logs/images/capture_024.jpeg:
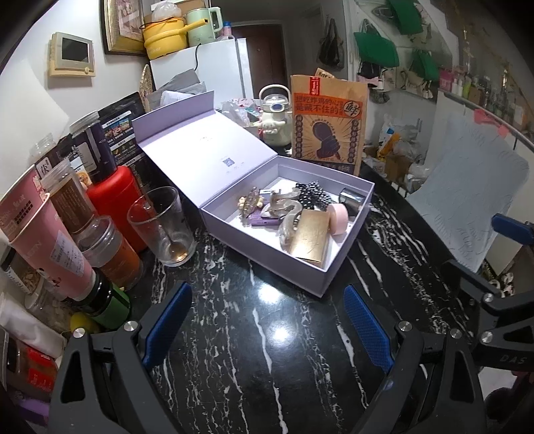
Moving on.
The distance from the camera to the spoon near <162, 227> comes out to 25.4 centimeters.
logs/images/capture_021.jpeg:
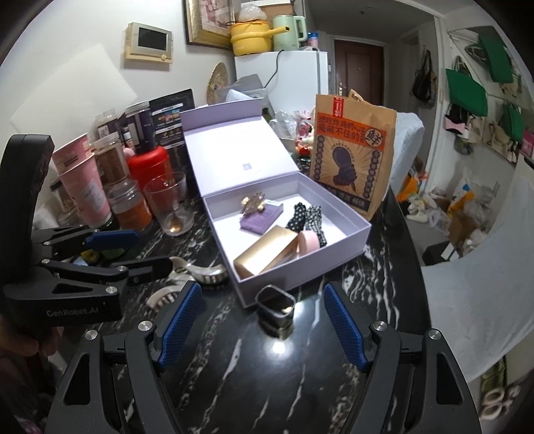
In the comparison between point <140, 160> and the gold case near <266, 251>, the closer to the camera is the gold case near <266, 251>.
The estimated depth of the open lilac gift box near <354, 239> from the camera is 28.9 centimeters.
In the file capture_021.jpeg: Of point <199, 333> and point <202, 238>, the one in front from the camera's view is point <199, 333>.
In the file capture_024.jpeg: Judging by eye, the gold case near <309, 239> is 27.7 centimeters from the camera.
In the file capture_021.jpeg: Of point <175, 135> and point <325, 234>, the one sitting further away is point <175, 135>.
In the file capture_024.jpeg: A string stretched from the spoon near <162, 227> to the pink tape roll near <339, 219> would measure 25.4 centimeters.
